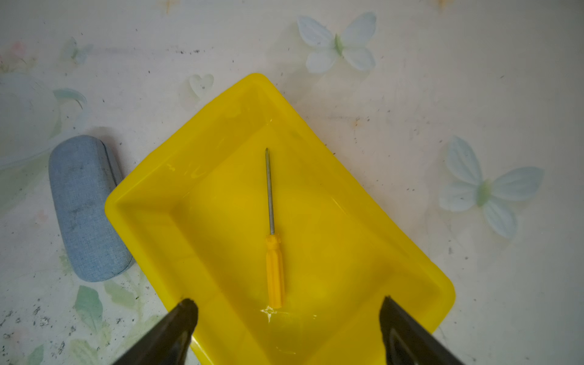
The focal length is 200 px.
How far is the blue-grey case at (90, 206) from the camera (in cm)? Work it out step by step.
Physical size ≈ 15.5 cm
Edge pixels: (78, 136), (104, 280)
Size in the image = sqrt((104 - 78)^2 + (280 - 136)^2) = 146 px
Distance from the camera = focal length * physical size / size in the image = 200 * 15.5 / 146 = 21.2 cm
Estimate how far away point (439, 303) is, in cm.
15.1
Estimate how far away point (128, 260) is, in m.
0.223
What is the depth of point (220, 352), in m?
0.161
